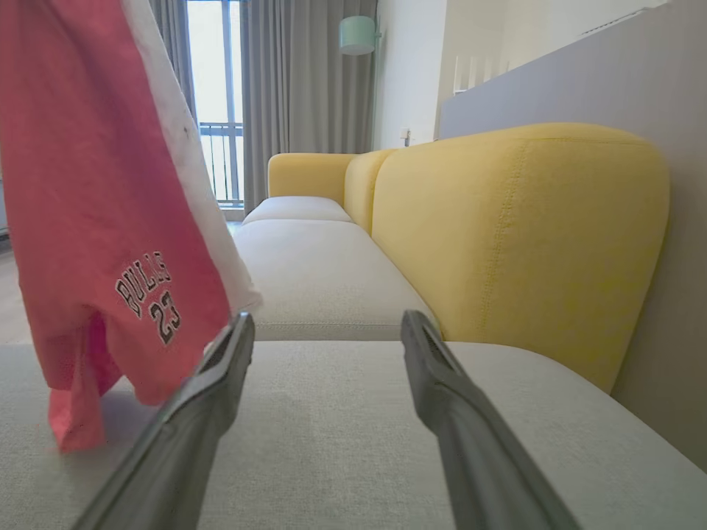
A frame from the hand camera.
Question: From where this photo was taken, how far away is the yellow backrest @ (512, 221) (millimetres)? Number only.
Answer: 596

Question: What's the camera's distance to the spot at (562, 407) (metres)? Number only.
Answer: 0.379

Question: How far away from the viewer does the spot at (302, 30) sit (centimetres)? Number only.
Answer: 344.9

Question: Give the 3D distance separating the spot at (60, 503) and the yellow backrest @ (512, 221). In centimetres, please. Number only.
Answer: 63.2

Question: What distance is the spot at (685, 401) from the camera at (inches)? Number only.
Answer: 22.7

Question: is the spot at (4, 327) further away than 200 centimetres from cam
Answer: no

